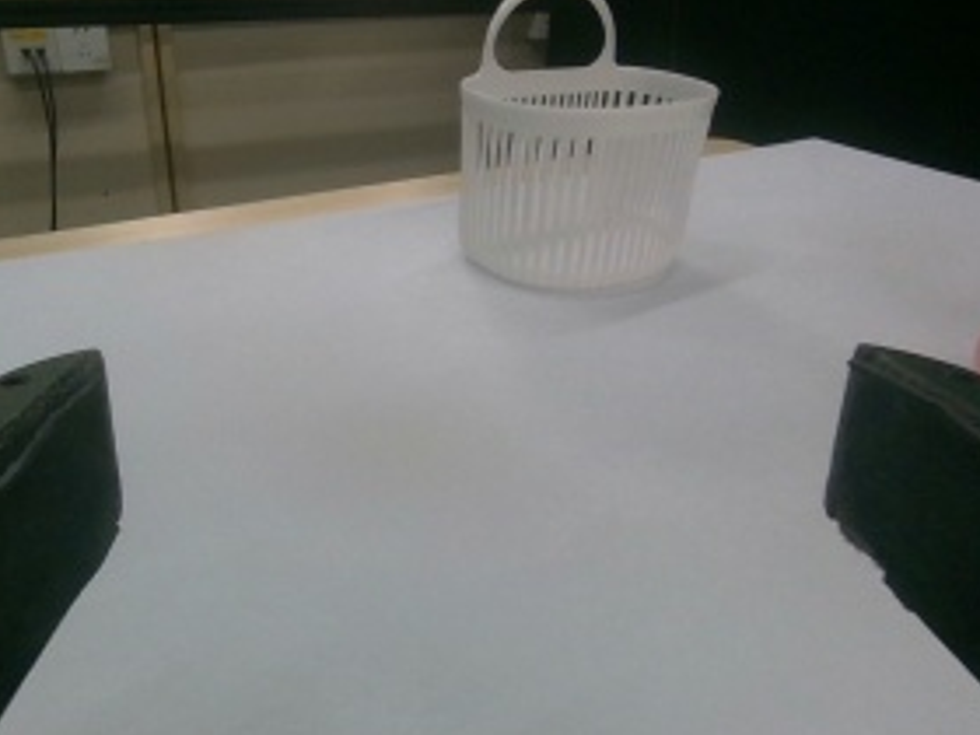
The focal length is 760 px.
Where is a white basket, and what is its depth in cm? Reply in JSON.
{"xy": [582, 138], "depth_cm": 34.2}
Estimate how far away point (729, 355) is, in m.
0.34
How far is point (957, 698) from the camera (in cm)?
19.0
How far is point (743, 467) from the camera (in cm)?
26.8
